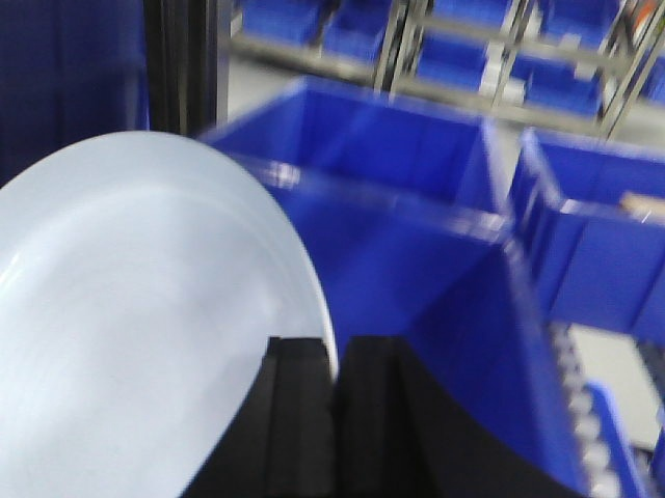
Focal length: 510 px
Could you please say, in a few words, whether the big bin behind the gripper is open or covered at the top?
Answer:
Open at the top
What's the depth of the plain white round plate near (136,343) in this frame? A rough figure will do. Spell it out.
Answer:
one hundred ninety-two millimetres
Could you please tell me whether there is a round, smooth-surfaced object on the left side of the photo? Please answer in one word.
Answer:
Yes
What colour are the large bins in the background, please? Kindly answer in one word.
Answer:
Blue
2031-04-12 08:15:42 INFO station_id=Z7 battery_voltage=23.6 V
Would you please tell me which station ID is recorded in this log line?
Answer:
The recorded station ID is Z7.
